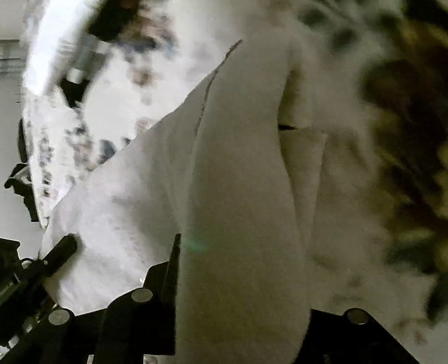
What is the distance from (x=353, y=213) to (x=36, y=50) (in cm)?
51.8

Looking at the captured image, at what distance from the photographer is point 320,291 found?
0.689ft

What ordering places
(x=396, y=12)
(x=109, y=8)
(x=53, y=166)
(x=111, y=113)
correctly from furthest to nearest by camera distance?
(x=53, y=166) → (x=111, y=113) → (x=109, y=8) → (x=396, y=12)

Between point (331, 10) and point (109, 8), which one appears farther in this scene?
point (109, 8)

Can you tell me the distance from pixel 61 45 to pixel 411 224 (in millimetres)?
468

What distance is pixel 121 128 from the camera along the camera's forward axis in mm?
393

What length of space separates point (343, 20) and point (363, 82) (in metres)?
0.050

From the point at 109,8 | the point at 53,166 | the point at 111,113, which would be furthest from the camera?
the point at 53,166

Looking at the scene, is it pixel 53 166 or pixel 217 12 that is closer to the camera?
pixel 217 12

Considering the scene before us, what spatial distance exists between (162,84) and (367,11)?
246mm

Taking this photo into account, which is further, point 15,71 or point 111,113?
point 15,71

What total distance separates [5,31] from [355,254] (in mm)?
2481

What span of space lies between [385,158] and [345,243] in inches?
2.85

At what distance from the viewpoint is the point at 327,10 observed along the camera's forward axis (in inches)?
6.67

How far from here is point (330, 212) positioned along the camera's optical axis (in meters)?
0.200

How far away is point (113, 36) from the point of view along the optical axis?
34.9 cm

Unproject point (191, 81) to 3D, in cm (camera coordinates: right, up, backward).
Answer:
(-3.5, 11.0, -27.9)

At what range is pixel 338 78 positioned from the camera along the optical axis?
7.02 inches

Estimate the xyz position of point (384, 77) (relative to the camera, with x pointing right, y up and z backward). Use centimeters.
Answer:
(11.3, 7.0, -15.4)

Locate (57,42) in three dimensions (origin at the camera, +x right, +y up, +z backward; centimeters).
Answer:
(-24.9, 20.9, -31.1)

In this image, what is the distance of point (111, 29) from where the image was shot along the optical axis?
0.331m

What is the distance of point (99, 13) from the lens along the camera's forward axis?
0.294 m

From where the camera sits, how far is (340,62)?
174mm
